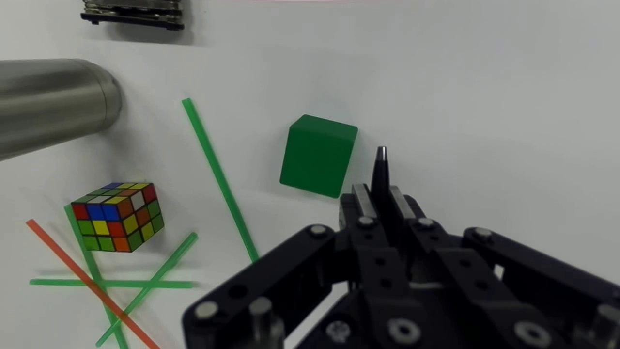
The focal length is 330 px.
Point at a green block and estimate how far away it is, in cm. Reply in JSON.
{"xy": [321, 138], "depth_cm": 24.7}
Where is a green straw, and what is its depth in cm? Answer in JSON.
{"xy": [190, 109], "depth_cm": 31.1}
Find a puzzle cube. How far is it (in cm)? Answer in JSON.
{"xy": [117, 212], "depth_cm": 31.0}
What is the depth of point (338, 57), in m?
0.27
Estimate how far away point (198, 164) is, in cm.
33.6
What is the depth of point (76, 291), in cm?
44.2
